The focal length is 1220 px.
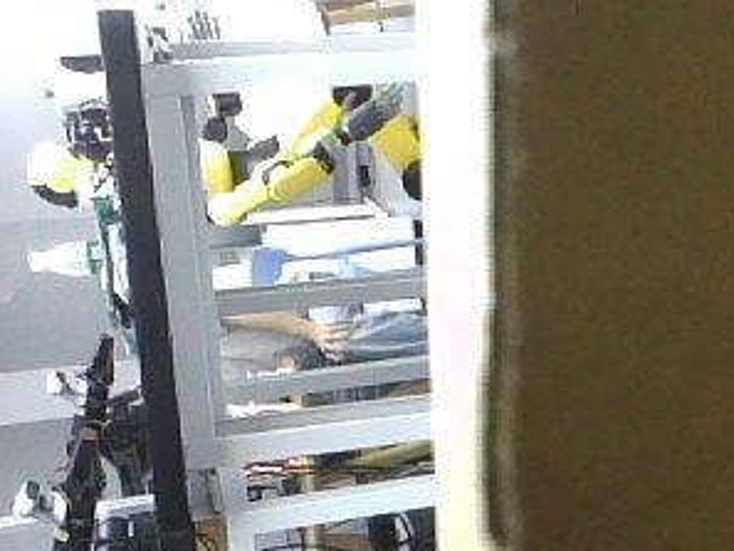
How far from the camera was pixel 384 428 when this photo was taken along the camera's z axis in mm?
2066

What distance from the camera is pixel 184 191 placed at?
172.5cm

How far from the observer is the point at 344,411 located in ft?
6.785

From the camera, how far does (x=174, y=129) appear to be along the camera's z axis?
1.692m

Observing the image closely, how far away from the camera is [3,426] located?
5588 mm

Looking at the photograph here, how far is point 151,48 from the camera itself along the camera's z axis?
1.701 metres

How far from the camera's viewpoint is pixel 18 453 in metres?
5.384

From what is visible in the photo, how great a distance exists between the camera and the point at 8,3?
16.673ft

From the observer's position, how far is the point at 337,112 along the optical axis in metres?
3.139
